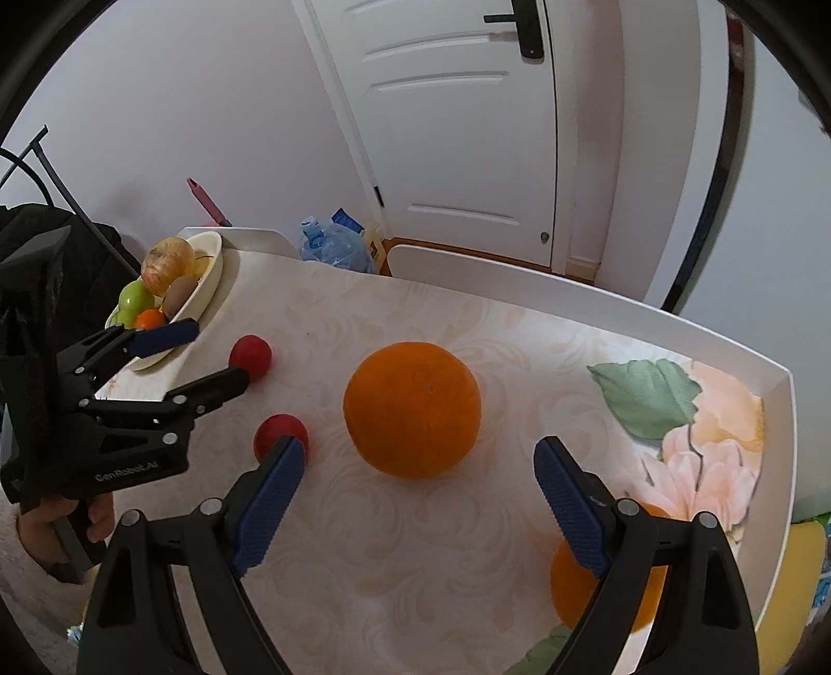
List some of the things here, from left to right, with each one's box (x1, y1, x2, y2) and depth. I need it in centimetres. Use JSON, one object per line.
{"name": "white oval bowl", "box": [105, 231, 223, 371], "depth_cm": 31.3}
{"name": "small red fruit", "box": [253, 413, 309, 462], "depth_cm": 15.3}
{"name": "blue plastic bag", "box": [299, 218, 377, 274], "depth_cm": 89.9}
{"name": "orange fruit", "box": [343, 342, 481, 479], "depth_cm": 12.0}
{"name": "orange fruit", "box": [551, 504, 668, 633], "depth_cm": 7.9}

